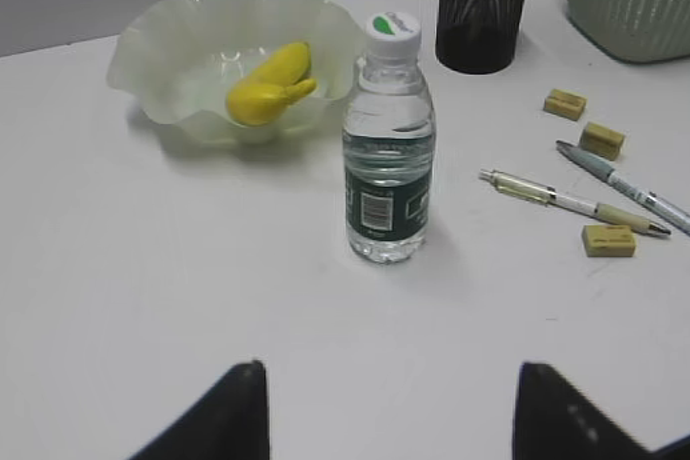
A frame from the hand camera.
Q: How far past the fingertips, in the pointing direction, is the banana @ (255, 103) (centimetres)? Answer in a sentence.
A: The banana @ (255, 103) is 37.7 centimeters ahead.
Q: Is the fingertip distance to the pen @ (510, 184) shorter than 70 centimeters? Yes or no?
A: yes
Q: can u tell if the yellow eraser @ (602, 240) is left or right of gripper
Tell me briefly.
A: Right, as far as I can tell.
Q: Along the gripper's pointing direction, how far is the fingertip plane from the yellow eraser @ (602, 240) (centimetres)? Tell me briefly.
A: 33.6 centimeters ahead.
Q: Can you see if the banana @ (255, 103) is left of the fingertips? Yes or no?
A: yes
